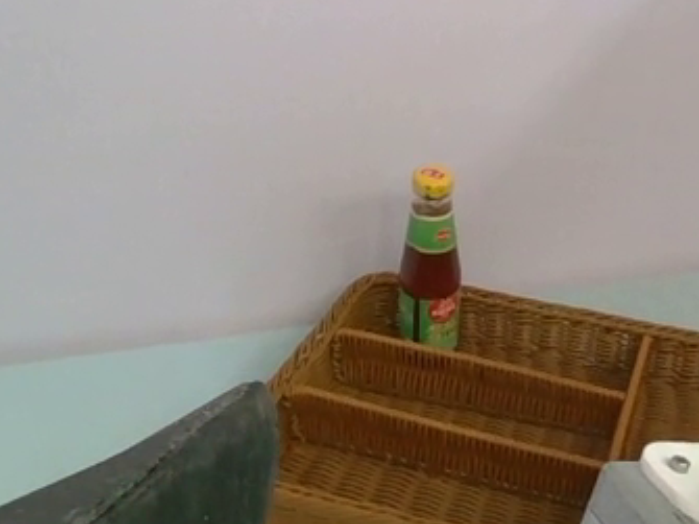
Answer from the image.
<question>Let me know the depth of the spot at (86, 30).</question>
<answer>29.1 in.</answer>
<question>What depth would a depth sensor at the camera report for the spot at (30, 518)?</question>
<answer>3.8 in.</answer>
<question>Estimate the distance from the camera to the spot at (518, 247).</question>
<answer>35.6 in.</answer>
<question>I need to know: is the spot at (376, 122) over 50 in from the camera? Return a boolean.</question>
<answer>False</answer>
